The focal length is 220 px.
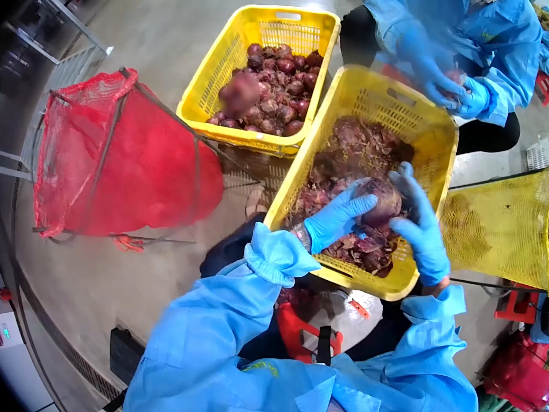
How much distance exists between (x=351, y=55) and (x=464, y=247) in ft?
2.130

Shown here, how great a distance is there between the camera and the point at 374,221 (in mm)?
307

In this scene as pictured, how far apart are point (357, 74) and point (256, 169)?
51.8 cm

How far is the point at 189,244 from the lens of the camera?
86.3 centimetres

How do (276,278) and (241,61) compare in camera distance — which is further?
(241,61)

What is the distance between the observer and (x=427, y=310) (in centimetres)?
24.9

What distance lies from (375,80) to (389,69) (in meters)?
0.331

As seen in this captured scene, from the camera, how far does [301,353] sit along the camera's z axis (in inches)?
20.58

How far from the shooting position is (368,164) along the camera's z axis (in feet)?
2.577

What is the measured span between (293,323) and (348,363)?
0.317m

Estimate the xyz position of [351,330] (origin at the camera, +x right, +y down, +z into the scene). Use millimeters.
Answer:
(303, 513, 765)

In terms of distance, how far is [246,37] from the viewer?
0.761 meters

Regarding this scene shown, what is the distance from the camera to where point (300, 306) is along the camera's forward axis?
0.748 m

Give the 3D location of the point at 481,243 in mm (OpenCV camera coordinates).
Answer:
(505, 100, 359)

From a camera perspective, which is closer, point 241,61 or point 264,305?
point 264,305

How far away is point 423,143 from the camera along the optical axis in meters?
0.673

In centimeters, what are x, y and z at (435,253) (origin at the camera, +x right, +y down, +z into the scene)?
(23.4, 7.2, 25.7)

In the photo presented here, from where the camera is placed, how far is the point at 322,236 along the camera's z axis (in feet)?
1.079

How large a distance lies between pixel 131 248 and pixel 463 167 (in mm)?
1283

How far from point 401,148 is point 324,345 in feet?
2.465
